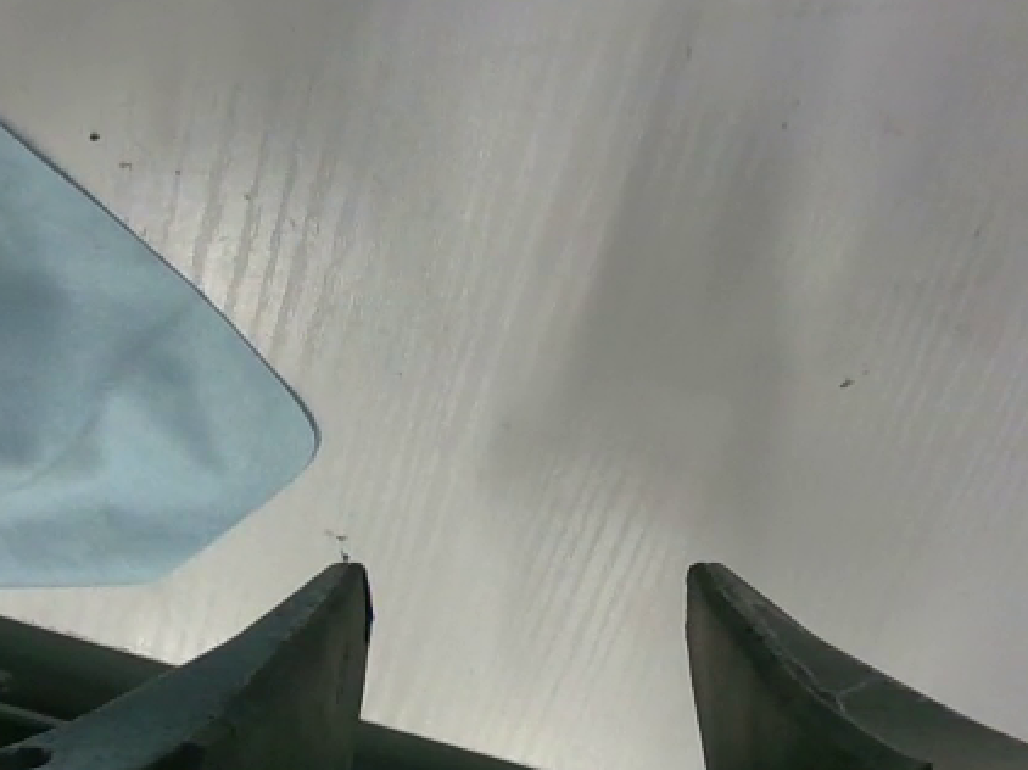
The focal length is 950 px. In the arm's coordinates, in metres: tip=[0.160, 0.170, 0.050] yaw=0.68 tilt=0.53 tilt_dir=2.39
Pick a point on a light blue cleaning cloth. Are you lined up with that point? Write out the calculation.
Light blue cleaning cloth: at (6, 398)
Where the gripper would land: (544, 478)
Error right in the image ~ -0.109 m
Error up in the image ~ 0.015 m
Image right, in the arm's axes = (cos(yaw), sin(yaw)) = (cos(0.68), sin(0.68)) = (0.778, 0.629)
Image up, in the arm's axes = (-sin(yaw), cos(yaw)) = (-0.629, 0.778)
Move = error right * image right + error up * image up = -0.109 * (0.778, 0.629) + 0.015 * (-0.629, 0.778) = (-0.094, -0.057) m
Goal = tip + move = (0.160, 0.170) + (-0.094, -0.057) = (0.066, 0.113) m
Length of the move = sqrt((-0.094)**2 + (-0.057)**2) = 0.110 m
Lined up (within 0.02 m)? 0.110 >= 0.02, so no
